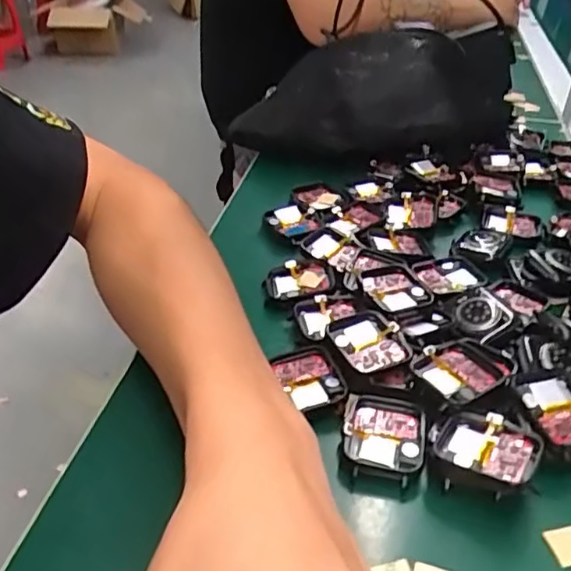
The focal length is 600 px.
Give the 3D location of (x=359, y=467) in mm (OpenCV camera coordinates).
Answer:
(33, 82, 271)

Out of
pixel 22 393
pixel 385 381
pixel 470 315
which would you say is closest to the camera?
pixel 385 381

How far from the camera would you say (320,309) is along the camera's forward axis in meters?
0.366

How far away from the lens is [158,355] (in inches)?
11.80

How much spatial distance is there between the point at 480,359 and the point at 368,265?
0.104m

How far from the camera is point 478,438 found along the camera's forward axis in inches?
10.87

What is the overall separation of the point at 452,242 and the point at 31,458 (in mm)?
1057

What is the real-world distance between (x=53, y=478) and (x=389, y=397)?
1035mm

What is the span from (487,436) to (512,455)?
0.014m

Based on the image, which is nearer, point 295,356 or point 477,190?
point 295,356

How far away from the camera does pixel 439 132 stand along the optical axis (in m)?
0.495

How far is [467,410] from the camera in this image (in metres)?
0.287

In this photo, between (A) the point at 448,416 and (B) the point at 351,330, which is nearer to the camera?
(A) the point at 448,416

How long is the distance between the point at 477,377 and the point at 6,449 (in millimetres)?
1145

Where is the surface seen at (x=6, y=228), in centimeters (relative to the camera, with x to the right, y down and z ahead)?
(-16.1, -3.3, 35.0)

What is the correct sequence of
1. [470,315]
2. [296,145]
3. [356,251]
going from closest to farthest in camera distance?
[470,315], [356,251], [296,145]

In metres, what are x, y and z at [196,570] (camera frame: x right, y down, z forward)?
(-0.027, 0.085, 0.181)

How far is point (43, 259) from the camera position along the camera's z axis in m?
0.358

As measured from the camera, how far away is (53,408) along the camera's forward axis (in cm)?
129.2

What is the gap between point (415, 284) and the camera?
0.372 m

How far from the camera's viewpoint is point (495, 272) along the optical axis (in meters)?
0.399

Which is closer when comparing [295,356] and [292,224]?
[295,356]

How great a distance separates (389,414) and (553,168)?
0.335 metres
